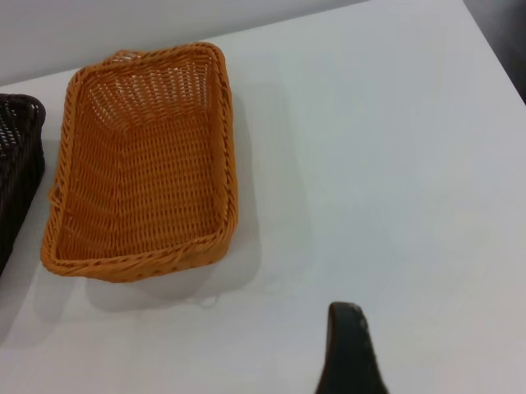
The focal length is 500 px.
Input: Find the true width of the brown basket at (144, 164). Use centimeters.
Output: 18.8 cm
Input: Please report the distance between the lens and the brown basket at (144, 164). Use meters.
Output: 0.591 m
